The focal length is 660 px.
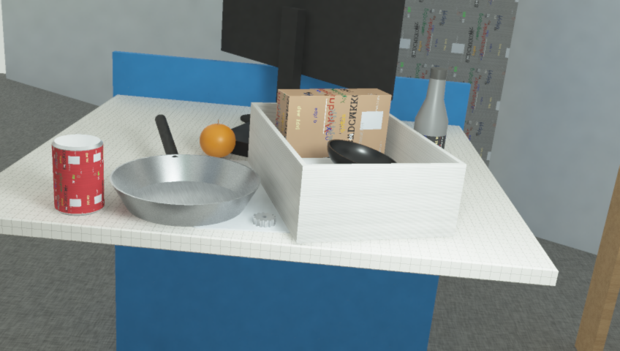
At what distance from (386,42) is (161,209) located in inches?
23.91

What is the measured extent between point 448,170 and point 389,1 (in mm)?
457

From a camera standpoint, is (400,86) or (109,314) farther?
(109,314)

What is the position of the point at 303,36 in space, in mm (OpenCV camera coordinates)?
(-16, -317, 1511)

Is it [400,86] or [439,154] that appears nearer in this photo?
[439,154]

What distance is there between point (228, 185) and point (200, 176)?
57 mm

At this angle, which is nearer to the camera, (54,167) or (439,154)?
(54,167)

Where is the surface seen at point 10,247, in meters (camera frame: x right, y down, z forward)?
(-1.218, 0.293, 2.699)

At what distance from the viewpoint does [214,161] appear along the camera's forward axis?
3.872 ft

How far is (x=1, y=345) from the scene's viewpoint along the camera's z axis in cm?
207.6

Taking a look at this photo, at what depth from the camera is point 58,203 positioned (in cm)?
100.6

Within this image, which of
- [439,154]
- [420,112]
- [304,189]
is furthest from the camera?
[420,112]

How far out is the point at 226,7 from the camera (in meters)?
1.723

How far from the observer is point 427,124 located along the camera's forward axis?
1179mm

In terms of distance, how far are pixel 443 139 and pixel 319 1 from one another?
0.469m

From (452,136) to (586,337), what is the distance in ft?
3.497

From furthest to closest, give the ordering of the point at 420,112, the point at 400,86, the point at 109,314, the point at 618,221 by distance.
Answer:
the point at 109,314 > the point at 618,221 > the point at 400,86 > the point at 420,112

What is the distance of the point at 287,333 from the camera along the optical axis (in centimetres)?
198.5

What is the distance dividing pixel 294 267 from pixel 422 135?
863mm

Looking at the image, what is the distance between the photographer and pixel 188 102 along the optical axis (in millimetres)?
1749

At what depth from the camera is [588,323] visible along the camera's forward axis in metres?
2.253

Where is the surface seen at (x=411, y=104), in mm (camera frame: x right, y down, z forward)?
(268, -187, 1744)

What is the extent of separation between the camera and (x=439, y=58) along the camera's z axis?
2861mm
